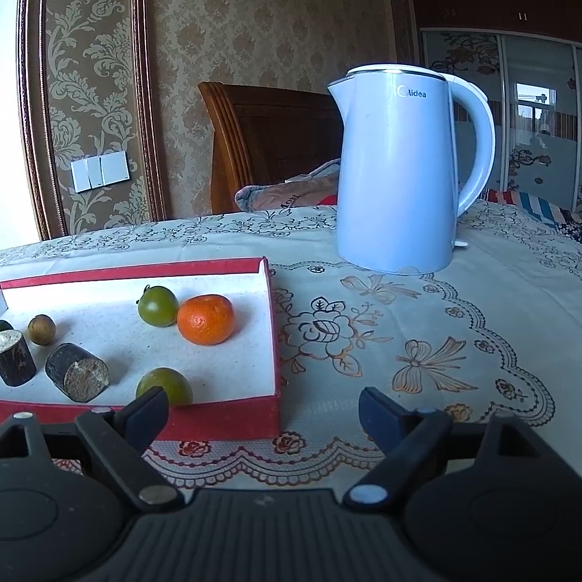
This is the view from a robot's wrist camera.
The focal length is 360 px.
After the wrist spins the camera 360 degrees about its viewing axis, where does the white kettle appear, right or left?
Right
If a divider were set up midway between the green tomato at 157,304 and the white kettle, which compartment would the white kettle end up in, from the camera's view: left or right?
Right
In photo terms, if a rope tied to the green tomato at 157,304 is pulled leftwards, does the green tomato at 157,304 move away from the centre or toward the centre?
Away from the centre
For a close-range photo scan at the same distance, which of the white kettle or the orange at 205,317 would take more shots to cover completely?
The white kettle
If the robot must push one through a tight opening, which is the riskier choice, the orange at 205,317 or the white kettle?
The white kettle
